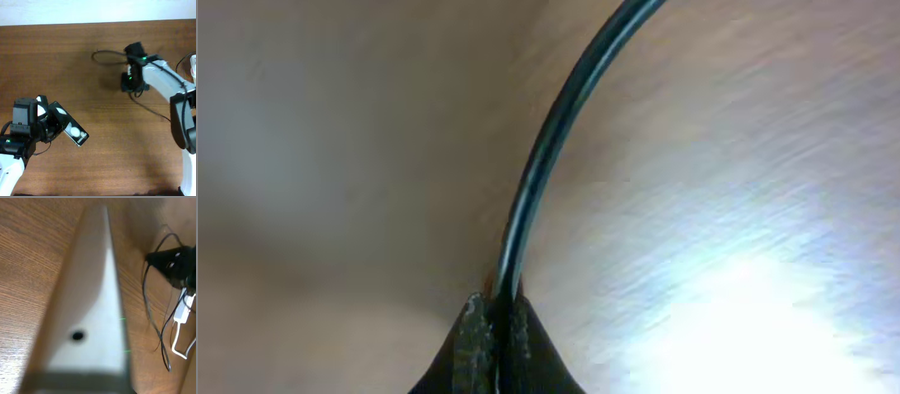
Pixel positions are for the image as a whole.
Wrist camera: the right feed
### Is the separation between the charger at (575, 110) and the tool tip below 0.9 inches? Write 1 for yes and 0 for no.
0

